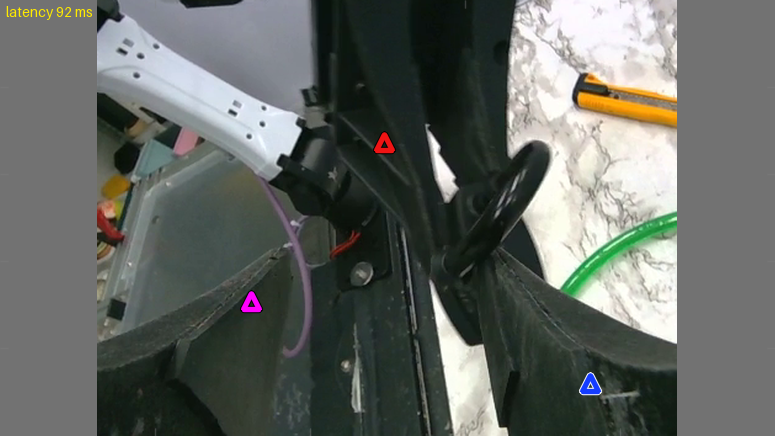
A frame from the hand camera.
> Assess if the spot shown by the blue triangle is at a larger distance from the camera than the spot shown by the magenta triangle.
no
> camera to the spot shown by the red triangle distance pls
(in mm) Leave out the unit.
192
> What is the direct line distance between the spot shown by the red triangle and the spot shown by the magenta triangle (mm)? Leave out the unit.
102
